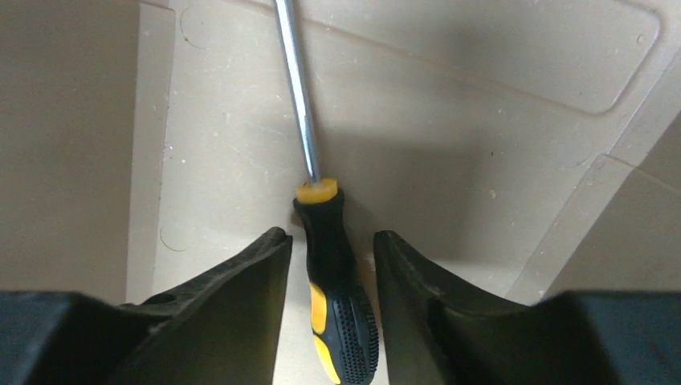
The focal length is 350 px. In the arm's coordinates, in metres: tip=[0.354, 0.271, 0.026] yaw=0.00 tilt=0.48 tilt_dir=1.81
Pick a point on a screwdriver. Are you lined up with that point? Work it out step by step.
Screwdriver: pixel (341, 313)
Going straight down, the gripper lands at: (330, 234)
Gap right in the image: about 0.006 m
Gap up in the image: about -0.029 m
Image right, in the arm's axes = (cos(yaw), sin(yaw)) = (cos(0.00), sin(0.00)) = (1.000, 0.000)
Image up, in the arm's axes = (-sin(yaw), cos(yaw)) = (0.000, 1.000)
Move = gap right * image right + gap up * image up = 0.006 * (1.000, 0.000) + (-0.029) * (0.000, 1.000) = (0.006, -0.029) m
Target = tip + move = (0.354, 0.271) + (0.006, -0.029) = (0.360, 0.242) m
Length of the move = sqrt(0.006^2 + (-0.029)^2) = 0.030 m
Lined up (within 0.02 m)? 0.030 >= 0.02, so no
